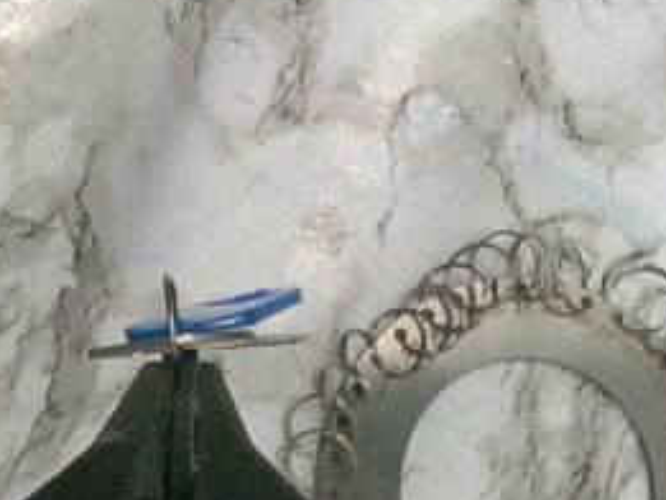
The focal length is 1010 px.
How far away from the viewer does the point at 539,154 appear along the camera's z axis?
0.35 meters

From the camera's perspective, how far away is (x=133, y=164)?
12.60 inches

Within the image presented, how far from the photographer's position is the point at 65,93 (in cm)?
31.8

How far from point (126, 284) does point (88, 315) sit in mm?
15

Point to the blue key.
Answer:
(218,317)

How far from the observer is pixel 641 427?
345 millimetres

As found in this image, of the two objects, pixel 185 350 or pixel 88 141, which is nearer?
pixel 185 350

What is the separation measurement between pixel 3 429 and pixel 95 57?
12.3cm

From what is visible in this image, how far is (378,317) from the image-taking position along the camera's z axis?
0.33m

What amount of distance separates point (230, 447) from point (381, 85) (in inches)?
9.81

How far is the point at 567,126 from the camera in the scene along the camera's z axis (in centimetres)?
35.7

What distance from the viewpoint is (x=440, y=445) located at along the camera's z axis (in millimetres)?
330

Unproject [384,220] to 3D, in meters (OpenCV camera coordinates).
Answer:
(0.016, -0.010, 0.337)

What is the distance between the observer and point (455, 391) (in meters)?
0.33

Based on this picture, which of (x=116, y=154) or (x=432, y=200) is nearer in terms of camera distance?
(x=116, y=154)

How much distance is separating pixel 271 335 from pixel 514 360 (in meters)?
0.08

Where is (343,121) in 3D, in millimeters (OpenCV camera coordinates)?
(3, -43, 339)
